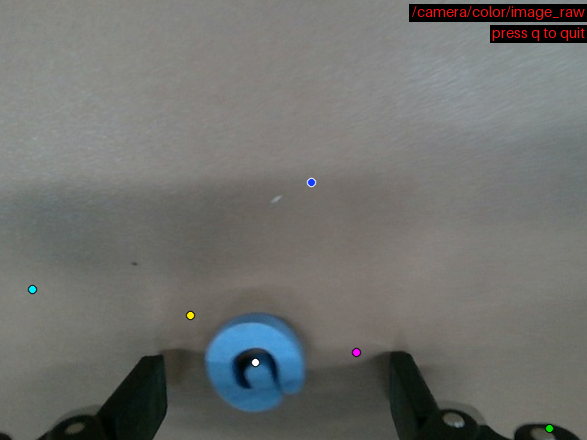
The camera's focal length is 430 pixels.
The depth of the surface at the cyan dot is 155 mm.
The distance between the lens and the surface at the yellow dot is 152 mm.
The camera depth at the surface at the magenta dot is 149 mm.
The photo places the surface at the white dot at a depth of 145 mm.
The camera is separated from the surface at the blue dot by 141 mm.
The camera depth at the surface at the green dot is 98 mm.
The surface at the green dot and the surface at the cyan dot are 164 mm apart.
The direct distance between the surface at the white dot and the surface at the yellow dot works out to 28 mm.
